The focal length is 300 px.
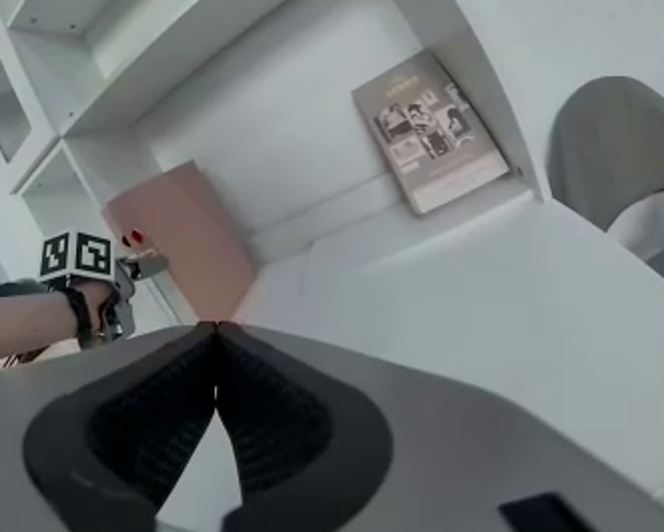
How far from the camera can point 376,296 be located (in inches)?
18.33

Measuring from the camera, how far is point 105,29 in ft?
1.520

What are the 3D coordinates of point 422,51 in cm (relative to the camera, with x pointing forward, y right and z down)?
(50.6, 20.1, -38.3)

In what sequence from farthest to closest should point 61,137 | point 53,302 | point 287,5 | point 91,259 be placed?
point 287,5 → point 61,137 → point 91,259 → point 53,302

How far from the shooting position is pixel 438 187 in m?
0.519

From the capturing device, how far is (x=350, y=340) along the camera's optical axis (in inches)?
16.43

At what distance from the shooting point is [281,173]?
67.0cm

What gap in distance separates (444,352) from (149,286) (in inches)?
21.35

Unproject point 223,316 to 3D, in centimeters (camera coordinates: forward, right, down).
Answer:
(58.8, -20.5, 10.6)

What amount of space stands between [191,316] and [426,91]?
66.4cm

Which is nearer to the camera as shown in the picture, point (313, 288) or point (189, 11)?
point (189, 11)

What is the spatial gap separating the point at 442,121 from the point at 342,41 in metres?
0.256

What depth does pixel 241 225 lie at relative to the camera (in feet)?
2.438

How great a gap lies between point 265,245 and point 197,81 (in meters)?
0.438

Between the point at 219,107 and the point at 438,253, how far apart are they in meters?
0.538

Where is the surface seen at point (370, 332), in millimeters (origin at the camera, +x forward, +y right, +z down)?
(414, 49, 83)

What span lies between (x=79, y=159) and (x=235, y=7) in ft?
1.454

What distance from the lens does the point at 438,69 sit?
502mm

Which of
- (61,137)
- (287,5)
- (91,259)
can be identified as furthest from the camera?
(287,5)

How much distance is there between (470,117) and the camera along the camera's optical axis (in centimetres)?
49.4

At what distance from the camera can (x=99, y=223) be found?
28.34 inches

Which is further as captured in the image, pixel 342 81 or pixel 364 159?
pixel 364 159

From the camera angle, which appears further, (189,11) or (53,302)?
(189,11)
